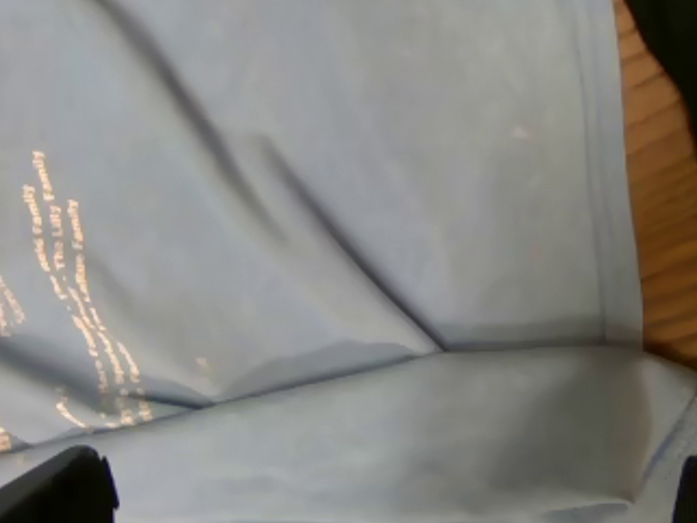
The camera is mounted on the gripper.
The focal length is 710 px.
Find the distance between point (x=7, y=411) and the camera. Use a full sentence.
The depth of point (x=7, y=411) is 34.8 centimeters.

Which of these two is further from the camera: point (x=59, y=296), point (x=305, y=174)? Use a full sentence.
From the camera's viewpoint, the farther of point (x=59, y=296) and point (x=305, y=174) is point (x=59, y=296).

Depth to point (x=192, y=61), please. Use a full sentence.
The estimated depth of point (x=192, y=61) from the camera is 29.4 centimeters.

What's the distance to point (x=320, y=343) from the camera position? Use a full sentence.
The image puts point (x=320, y=343) at a depth of 29.6 centimeters.

